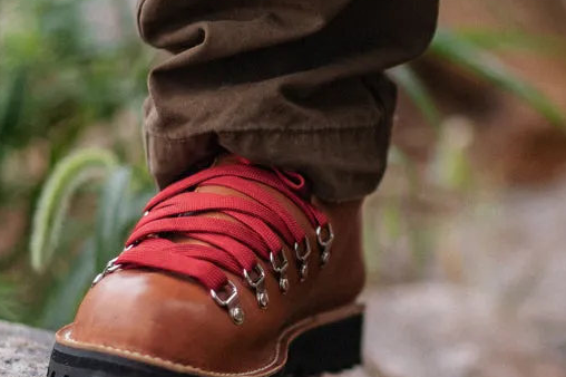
In this photo, of the pant cuff at (283, 150) and the surface at (118, 86), the more distant one is the surface at (118, 86).
The red shoelace at (228, 231) has a depth from the camera of 1.6 meters.
Seen from the camera, the leather hiking boot at (221, 297) lies at a depth of 1.6 meters.
The image puts the surface at (171, 310) at a depth of 1.6 meters.
Looking at the surface at (284, 245) and the surface at (17, 123), the one further back is the surface at (17, 123).
The estimated distance from the surface at (17, 123) to the pant cuff at (283, 150) is 0.7 meters.
